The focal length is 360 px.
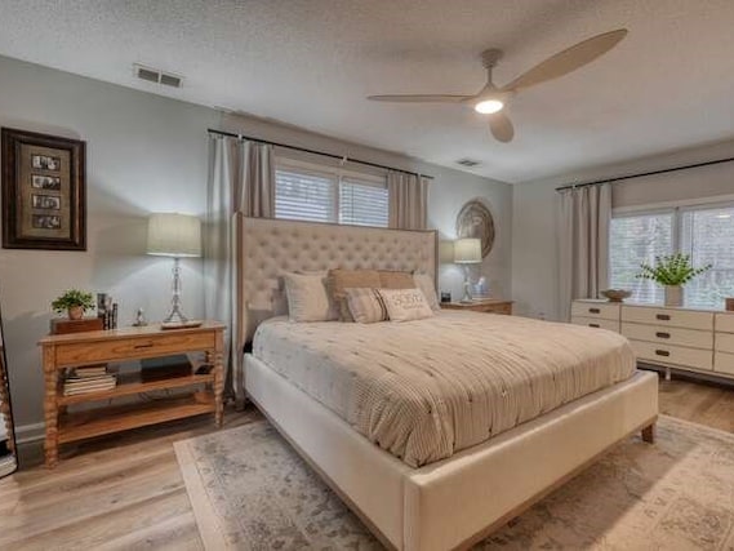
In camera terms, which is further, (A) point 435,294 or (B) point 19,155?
(A) point 435,294

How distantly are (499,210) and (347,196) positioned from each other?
269cm

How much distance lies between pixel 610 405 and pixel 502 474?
3.21 feet

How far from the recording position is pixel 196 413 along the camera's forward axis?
8.41 ft

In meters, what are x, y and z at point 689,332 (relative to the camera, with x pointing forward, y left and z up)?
(3.47, -3.19, -0.56)

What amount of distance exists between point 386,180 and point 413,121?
0.95 m

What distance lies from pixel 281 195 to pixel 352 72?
141 centimetres

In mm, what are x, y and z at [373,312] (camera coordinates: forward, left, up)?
(2875, -56, -298)

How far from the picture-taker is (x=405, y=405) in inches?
51.3

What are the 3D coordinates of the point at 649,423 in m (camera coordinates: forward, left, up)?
(2.29, -1.83, -0.96)

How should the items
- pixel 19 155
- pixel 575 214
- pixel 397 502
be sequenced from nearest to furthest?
pixel 397 502 → pixel 19 155 → pixel 575 214

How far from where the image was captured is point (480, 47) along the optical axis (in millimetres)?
2171

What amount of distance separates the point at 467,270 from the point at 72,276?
4.27 m

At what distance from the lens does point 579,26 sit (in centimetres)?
197

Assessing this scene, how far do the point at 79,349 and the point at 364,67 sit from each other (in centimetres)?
249

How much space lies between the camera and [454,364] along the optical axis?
1571mm

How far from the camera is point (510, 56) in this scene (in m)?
2.26

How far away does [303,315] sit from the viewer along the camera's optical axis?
2.91 meters

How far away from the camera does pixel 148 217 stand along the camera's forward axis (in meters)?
2.87

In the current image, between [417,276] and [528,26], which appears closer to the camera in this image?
[528,26]

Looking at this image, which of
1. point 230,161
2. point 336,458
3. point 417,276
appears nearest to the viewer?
point 336,458

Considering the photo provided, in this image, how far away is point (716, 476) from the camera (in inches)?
76.6

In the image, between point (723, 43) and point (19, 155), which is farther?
point (19, 155)
